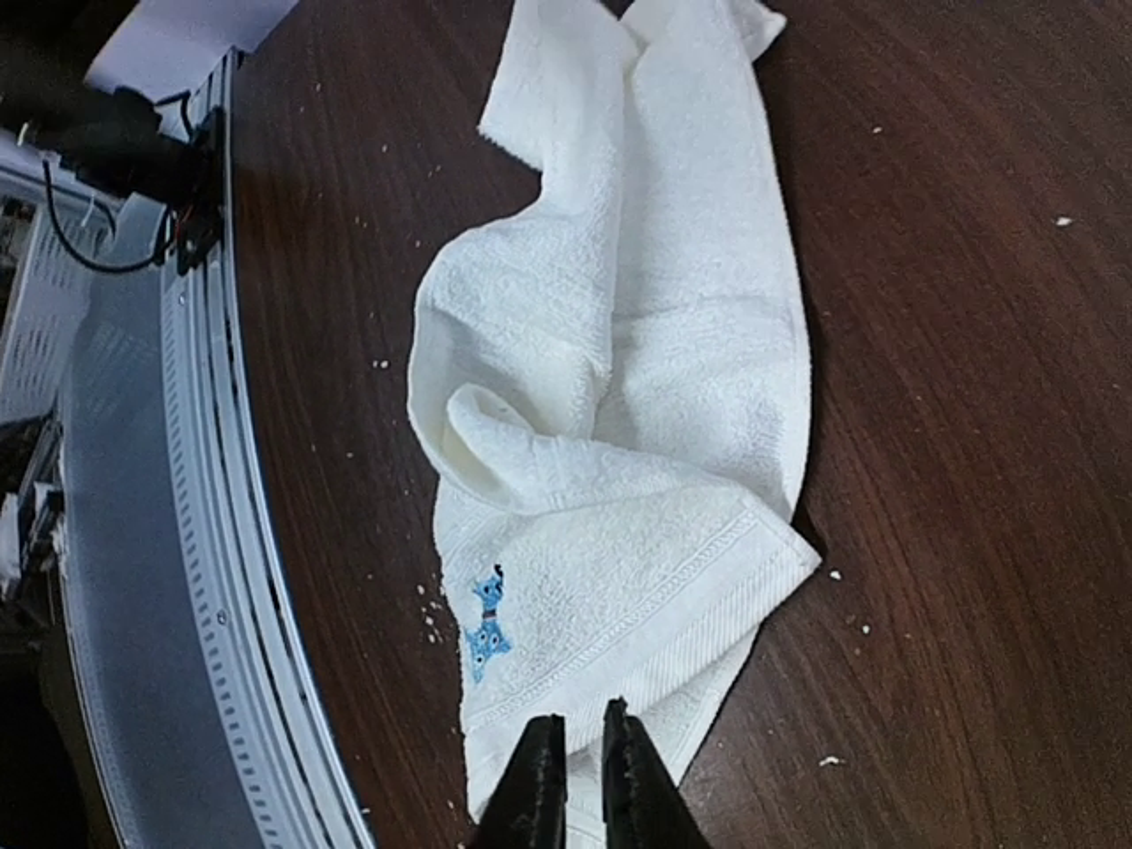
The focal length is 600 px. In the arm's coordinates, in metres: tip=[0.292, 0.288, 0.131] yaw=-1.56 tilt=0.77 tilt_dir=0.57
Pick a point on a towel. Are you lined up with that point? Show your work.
Towel: at (611, 358)
Going straight down, the gripper lands at: (734, 644)
Gap right in the image: about -0.044 m
Gap up in the image: about 0.107 m
Image right, in the arm's axes = (cos(yaw), sin(yaw)) = (cos(-1.56), sin(-1.56)) = (0.011, -1.000)
Image up, in the arm's axes = (-sin(yaw), cos(yaw)) = (1.000, 0.011)
Move = gap right * image right + gap up * image up = -0.044 * (0.011, -1.000) + 0.107 * (1.000, 0.011) = (0.107, 0.045) m
Target = tip + move = (0.292, 0.288) + (0.107, 0.045) = (0.399, 0.333) m
Distance to move = sqrt(0.107^2 + 0.045^2) = 0.116 m
Lined up (within 0.02 m)? 0.116 >= 0.02, so no
